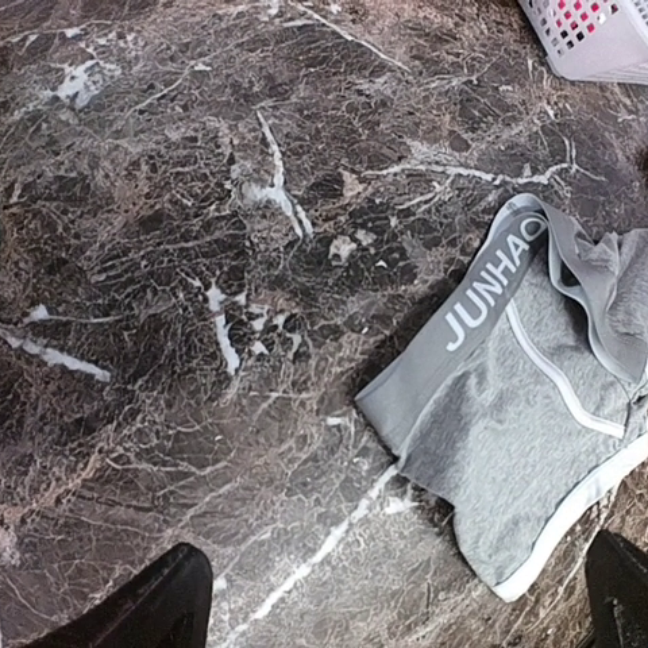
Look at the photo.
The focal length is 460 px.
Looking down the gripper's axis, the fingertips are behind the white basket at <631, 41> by 0.25 m.
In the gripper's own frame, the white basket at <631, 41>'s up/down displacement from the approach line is 0.17 m up.
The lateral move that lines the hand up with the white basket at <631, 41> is 0.16 m to the right.
